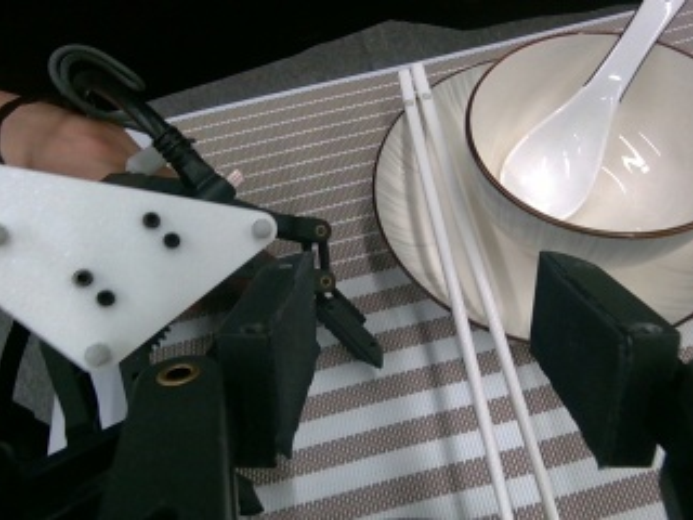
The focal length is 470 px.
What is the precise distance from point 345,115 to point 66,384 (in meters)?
0.222

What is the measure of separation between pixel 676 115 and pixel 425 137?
0.122 metres

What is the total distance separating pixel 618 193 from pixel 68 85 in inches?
10.02

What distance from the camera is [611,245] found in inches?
6.46

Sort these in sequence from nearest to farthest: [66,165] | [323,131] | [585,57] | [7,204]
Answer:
1. [7,204]
2. [66,165]
3. [585,57]
4. [323,131]

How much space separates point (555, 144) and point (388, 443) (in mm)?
163

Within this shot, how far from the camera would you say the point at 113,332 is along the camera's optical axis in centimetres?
12.3

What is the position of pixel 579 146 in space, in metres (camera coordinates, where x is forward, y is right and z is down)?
(0.220, 0.113, -0.055)

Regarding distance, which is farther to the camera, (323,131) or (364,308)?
(323,131)

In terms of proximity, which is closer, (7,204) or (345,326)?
(7,204)

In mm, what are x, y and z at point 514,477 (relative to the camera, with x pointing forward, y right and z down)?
(194, 71, 93)

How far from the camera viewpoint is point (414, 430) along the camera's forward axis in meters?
0.211

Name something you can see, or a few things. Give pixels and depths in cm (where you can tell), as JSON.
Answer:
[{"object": "plate", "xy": [421, 232]}, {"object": "bowl", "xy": [620, 185], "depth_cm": 22.8}, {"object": "chopsticks", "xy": [451, 269]}, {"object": "spoon", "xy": [587, 115], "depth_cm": 21.6}]

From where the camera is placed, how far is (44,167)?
192mm

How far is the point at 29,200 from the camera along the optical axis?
11.5 centimetres

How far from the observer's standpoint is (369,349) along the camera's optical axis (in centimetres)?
21.0

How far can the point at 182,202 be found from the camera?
12.8 centimetres

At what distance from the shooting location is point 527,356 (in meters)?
0.218
